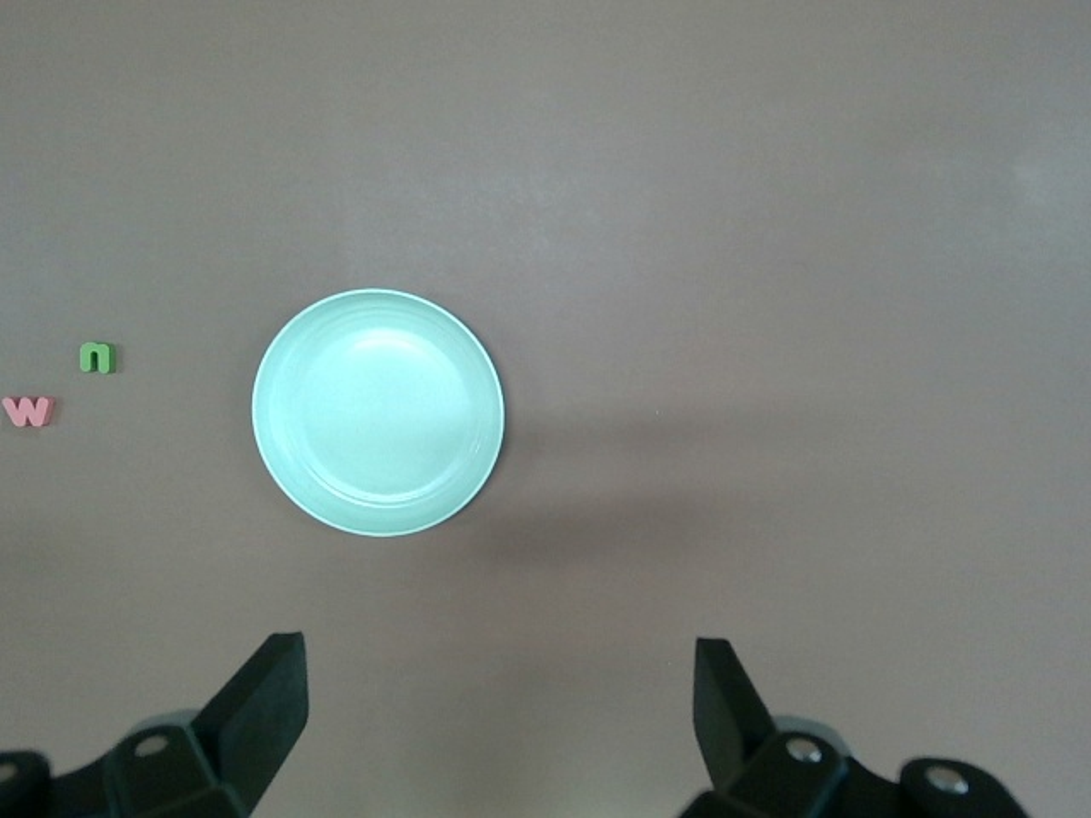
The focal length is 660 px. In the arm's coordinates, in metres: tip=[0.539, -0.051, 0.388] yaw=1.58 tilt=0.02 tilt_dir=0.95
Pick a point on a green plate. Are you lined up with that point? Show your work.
Green plate: pixel (379, 414)
Where the gripper would land: (524, 424)
Error right in the picture ~ -0.120 m
Error up in the picture ~ 0.010 m
Picture right, in the arm's axes = (cos(yaw), sin(yaw)) = (cos(1.58), sin(1.58)) = (-0.009, 1.000)
Picture up, in the arm's axes = (-sin(yaw), cos(yaw)) = (-1.000, -0.009)
Move = error right * picture right + error up * picture up = -0.120 * (-0.009, 1.000) + 0.010 * (-1.000, -0.009) = (-0.009, -0.120) m
Goal = tip + move = (0.539, -0.051) + (-0.009, -0.120) = (0.530, -0.171) m
Length of the move = sqrt((-0.009)**2 + (-0.120)**2) = 0.120 m
Lined up (within 0.02 m)? 0.120 >= 0.02, so no
